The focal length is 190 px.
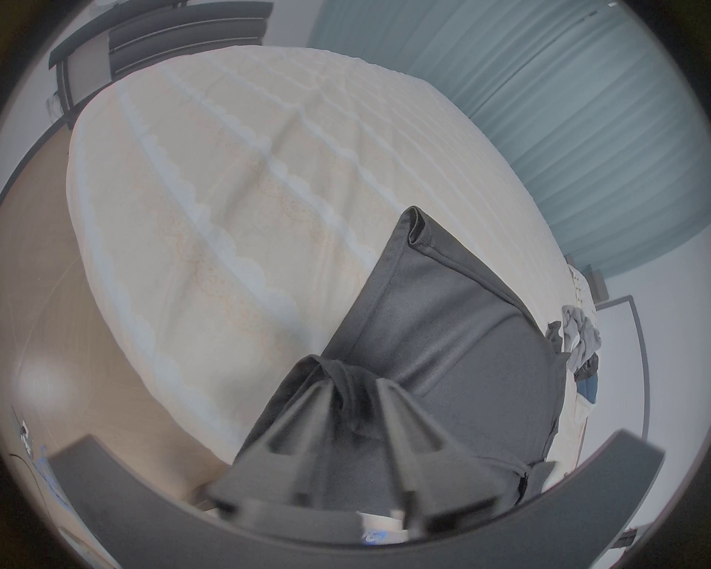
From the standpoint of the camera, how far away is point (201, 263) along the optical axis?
3.87 inches

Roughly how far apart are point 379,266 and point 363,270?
0.049 ft

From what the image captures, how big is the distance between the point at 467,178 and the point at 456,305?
29.4 cm

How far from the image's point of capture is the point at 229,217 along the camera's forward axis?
0.113 meters

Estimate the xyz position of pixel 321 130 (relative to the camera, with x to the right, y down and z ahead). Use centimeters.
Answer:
(-3.7, -17.2, 17.8)

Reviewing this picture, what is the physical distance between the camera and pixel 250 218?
0.120 metres

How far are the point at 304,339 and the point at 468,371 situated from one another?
0.153m

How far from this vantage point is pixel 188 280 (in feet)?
0.305

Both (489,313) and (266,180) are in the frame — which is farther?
(489,313)

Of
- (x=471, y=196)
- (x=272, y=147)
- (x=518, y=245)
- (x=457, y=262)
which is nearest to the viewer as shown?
(x=272, y=147)

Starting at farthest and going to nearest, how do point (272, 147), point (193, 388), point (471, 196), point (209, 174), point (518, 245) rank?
point (518, 245)
point (471, 196)
point (272, 147)
point (209, 174)
point (193, 388)

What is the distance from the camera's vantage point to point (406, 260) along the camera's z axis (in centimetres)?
16.5

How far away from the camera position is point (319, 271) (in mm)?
131

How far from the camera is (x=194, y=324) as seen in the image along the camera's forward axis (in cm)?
8.9

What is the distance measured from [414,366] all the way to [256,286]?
0.122 m

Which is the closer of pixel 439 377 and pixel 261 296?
pixel 261 296

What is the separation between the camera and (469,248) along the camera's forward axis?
0.231 metres

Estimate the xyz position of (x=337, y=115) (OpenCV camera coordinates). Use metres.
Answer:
(-0.022, -0.222, 0.201)

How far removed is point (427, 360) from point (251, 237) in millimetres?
155

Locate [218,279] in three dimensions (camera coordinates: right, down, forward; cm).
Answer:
(-8.2, -0.3, 10.2)

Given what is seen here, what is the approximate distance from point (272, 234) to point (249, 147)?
0.306ft

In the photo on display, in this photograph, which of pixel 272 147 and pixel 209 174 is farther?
pixel 272 147

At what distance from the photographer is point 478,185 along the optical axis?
0.334 meters
